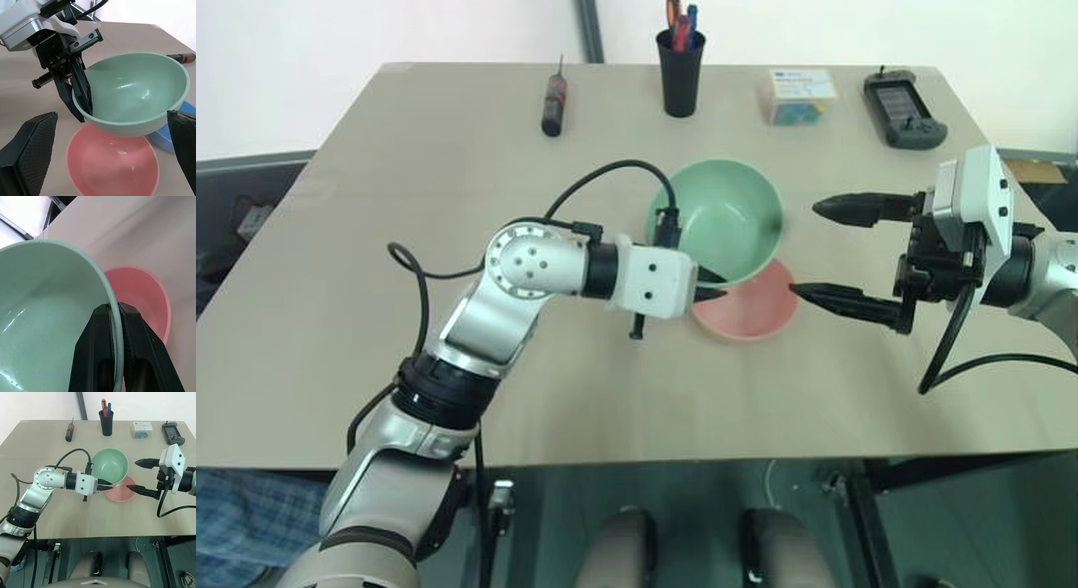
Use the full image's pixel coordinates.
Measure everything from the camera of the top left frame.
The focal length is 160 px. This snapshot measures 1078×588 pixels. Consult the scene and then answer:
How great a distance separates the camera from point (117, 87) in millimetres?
247

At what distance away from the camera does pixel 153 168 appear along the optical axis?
0.238 metres

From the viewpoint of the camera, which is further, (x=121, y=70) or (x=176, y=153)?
(x=121, y=70)

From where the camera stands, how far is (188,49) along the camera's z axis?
2.409 ft

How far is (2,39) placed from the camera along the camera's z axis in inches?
5.18

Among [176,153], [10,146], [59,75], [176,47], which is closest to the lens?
[10,146]

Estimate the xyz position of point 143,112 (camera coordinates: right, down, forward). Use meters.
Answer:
(0.063, 0.020, 0.223)

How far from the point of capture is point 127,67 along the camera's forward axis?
23.9 centimetres

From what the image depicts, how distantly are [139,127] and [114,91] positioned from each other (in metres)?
0.108

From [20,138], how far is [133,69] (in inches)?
7.85

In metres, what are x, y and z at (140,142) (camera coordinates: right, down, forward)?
(0.072, 0.075, 0.270)

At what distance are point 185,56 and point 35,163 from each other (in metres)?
0.660

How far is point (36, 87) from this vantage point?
0.763 feet

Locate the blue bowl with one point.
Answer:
[163,137]

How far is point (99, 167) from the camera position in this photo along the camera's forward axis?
268 millimetres

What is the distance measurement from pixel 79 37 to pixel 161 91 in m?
0.134

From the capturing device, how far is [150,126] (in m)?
0.147
